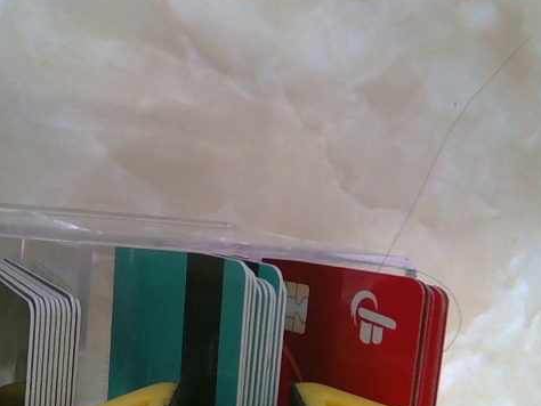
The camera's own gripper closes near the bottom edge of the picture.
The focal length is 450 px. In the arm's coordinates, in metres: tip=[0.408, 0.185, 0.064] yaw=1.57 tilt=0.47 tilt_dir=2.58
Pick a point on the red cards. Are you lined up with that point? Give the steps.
Red cards: at (362, 322)
Where the gripper would land: (239, 404)
Offset right in the picture ≈ 0.025 m
Offset up in the picture ≈ 0.017 m
Picture right, in the arm's axes = (cos(yaw), sin(yaw)) = (cos(1.57), sin(1.57)) = (0.001, 1.000)
Picture up, in the arm's axes = (-sin(yaw), cos(yaw)) = (-1.000, 0.001)
Move = offset right × picture right + offset up × picture up = 0.025 × (0.001, 1.000) + 0.017 × (-1.000, 0.001) = (-0.017, 0.025) m
New position = tip + move = (0.408, 0.185) + (-0.017, 0.025) = (0.391, 0.210) m
Distance to move = √((-0.017)² + 0.025²) = 0.030 m
Lined up (within 0.02 m)? 0.030 ≥ 0.02, so no
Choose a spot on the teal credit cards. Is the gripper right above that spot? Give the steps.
Teal credit cards: at (151, 322)
Where the gripper would land: (239, 404)
Offset right in the picture ≈ -0.017 m
Offset up in the picture ≈ 0.015 m
Picture right, in the arm's axes = (cos(yaw), sin(yaw)) = (cos(1.57), sin(1.57)) = (0.001, 1.000)
Picture up, in the arm's axes = (-sin(yaw), cos(yaw)) = (-1.000, 0.001)
Move = offset right × picture right + offset up × picture up = -0.017 × (0.001, 1.000) + 0.015 × (-1.000, 0.001) = (-0.015, -0.017) m
New position = tip + move = (0.408, 0.185) + (-0.015, -0.017) = (0.393, 0.168) m
Distance to move = √((-0.015)² + (-0.017)²) = 0.023 m
Lined up (within 0.02 m)? 0.023 ≥ 0.02, so no
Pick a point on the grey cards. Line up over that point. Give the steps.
Grey cards: at (31, 322)
Where the gripper would land: (239, 404)
Offset right in the picture ≈ -0.040 m
Offset up in the picture ≈ 0.020 m
Picture right, in the arm's axes = (cos(yaw), sin(yaw)) = (cos(1.57), sin(1.57)) = (0.001, 1.000)
Picture up, in the arm's axes = (-sin(yaw), cos(yaw)) = (-1.000, 0.001)
Move = offset right × picture right + offset up × picture up = -0.040 × (0.001, 1.000) + 0.020 × (-1.000, 0.001) = (-0.020, -0.040) m
New position = tip + move = (0.408, 0.185) + (-0.020, -0.040) = (0.388, 0.145) m
Distance to move = √((-0.020)² + (-0.040)²) = 0.045 m
Lined up already (within 0.02 m)? 0.045 ≥ 0.02, so no
